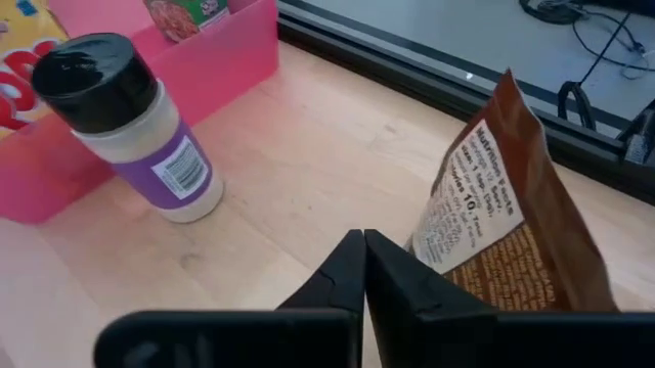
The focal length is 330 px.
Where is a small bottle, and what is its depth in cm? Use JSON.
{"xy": [96, 83], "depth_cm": 13.3}
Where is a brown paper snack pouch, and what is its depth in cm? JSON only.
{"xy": [501, 236], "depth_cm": 10.1}
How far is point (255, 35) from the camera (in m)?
0.253
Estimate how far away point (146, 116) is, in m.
0.154
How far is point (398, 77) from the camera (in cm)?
26.2
